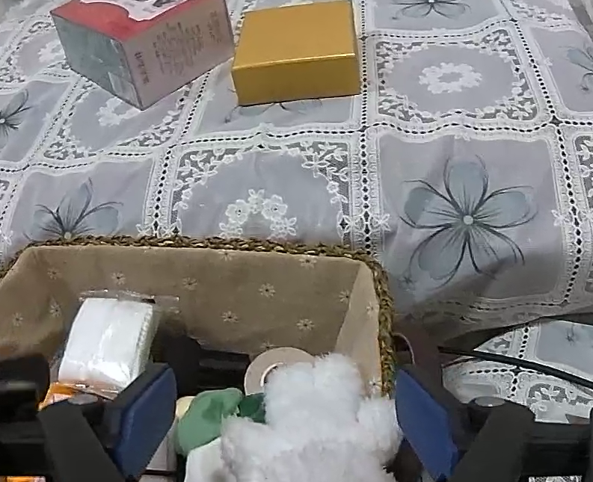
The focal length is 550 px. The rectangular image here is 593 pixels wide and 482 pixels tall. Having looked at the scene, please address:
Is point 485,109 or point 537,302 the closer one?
point 537,302

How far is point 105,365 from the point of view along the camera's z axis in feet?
0.952

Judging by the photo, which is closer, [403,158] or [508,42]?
[403,158]

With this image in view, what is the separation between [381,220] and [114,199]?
16.6cm

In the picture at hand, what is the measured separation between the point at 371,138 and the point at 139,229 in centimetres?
15.0

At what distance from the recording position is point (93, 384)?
28.8 centimetres

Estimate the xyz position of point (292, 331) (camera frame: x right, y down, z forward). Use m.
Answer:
(-0.002, 0.055, 0.338)

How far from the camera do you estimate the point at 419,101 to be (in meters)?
0.357

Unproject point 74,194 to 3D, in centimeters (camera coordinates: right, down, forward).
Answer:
(-14.6, -3.0, 34.8)

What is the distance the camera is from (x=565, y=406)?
250 mm

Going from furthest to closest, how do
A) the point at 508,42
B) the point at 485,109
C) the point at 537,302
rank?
the point at 508,42 > the point at 485,109 > the point at 537,302

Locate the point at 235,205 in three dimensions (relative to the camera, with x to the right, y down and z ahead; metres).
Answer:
(-0.035, -0.021, 0.327)

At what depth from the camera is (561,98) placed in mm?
326

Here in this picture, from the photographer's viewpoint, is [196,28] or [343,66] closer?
[343,66]

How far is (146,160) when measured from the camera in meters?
0.356

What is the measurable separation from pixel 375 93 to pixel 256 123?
3.33 inches

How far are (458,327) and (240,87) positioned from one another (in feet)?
0.707

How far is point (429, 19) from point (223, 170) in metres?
0.237

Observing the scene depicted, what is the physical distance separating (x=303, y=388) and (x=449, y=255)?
0.112 metres

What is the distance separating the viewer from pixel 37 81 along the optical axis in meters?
0.468

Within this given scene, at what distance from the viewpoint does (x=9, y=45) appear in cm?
52.7

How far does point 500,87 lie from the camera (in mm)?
357

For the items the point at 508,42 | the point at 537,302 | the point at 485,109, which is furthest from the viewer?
the point at 508,42
